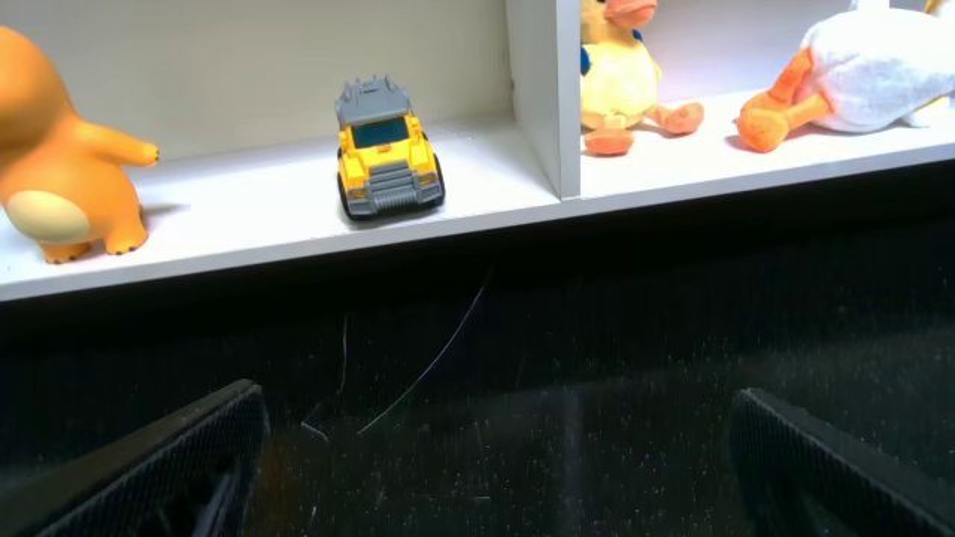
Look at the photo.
How much jaw opening does the yellow truck near (390, 166) require, in cm? Leave out the unit.
5.5
